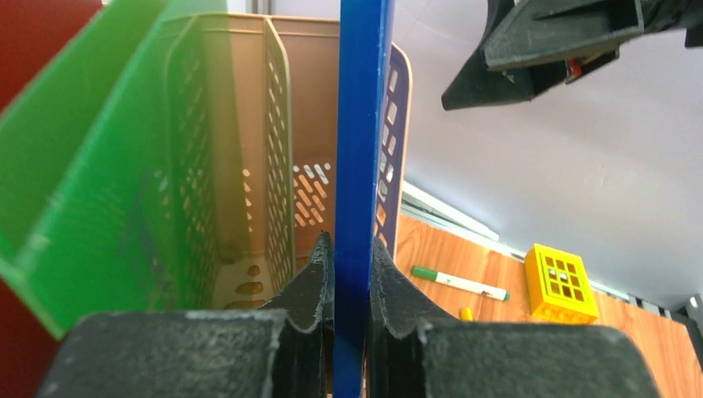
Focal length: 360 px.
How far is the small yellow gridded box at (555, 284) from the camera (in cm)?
43.7
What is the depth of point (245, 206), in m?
0.324
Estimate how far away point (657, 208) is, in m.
0.471
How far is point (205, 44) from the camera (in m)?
0.224
